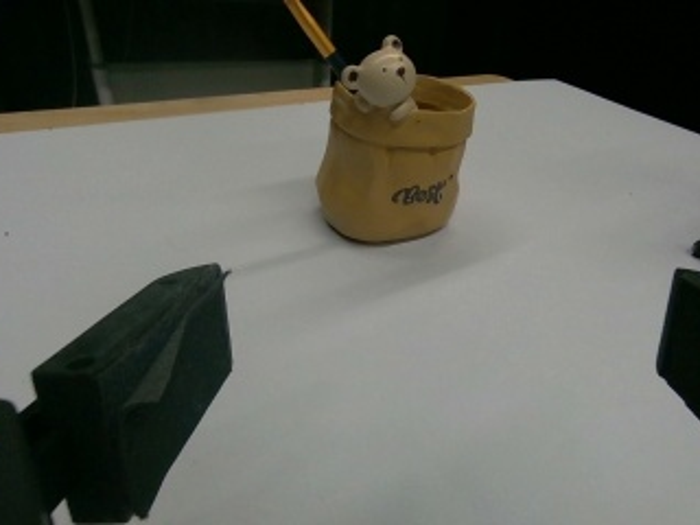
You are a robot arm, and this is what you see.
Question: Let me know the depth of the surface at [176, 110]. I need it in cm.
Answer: Looking through the camera, the surface at [176, 110] is about 45.7 cm away.

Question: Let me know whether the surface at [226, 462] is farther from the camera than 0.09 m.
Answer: yes

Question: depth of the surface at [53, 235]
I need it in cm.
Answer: The distance between the lens and the surface at [53, 235] is 25.6 cm.

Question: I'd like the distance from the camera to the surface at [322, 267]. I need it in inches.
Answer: The surface at [322, 267] appears at a camera distance of 9.8 in.

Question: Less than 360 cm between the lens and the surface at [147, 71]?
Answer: yes

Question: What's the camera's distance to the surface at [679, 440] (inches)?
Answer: The surface at [679, 440] sits 6.8 in from the camera.

